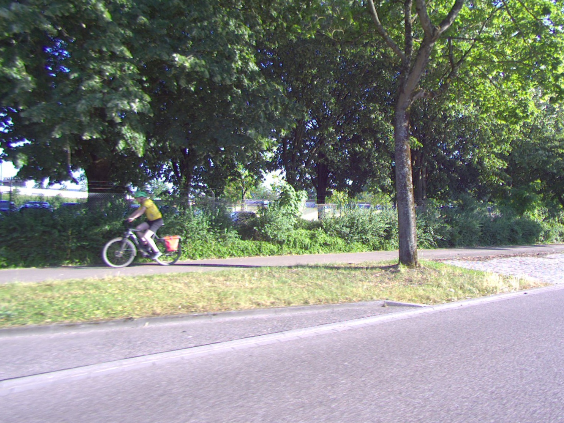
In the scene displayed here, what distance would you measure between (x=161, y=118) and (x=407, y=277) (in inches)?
371

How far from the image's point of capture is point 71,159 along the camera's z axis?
12.2 metres

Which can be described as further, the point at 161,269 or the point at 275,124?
the point at 275,124

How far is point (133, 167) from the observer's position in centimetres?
1335

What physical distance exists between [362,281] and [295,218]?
750 cm

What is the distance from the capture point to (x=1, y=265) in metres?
9.21

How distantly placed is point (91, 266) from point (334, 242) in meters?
8.43

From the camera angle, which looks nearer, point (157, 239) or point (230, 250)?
point (157, 239)

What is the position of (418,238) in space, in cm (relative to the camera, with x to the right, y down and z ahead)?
(625, 118, 1677)

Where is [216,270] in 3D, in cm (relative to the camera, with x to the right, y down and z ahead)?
(-153, 134, 890)

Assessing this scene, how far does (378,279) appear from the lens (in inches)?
335

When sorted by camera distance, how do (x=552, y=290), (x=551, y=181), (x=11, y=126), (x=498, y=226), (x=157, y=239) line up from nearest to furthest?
(x=552, y=290)
(x=157, y=239)
(x=11, y=126)
(x=498, y=226)
(x=551, y=181)

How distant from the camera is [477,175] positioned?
956 inches

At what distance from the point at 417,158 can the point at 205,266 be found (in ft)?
55.9

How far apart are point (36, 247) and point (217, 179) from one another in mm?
8126

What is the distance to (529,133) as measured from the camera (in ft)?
78.1

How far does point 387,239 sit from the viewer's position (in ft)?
50.8

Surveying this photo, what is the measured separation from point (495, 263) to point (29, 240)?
13.5 meters

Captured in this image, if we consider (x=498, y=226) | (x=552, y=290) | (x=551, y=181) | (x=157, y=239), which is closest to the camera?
(x=552, y=290)

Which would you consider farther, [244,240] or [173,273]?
[244,240]

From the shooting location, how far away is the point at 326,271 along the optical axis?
9.25 metres

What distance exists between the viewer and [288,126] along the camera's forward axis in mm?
10060

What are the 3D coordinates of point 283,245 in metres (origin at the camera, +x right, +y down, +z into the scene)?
(0.06, 1.15, 13.31)
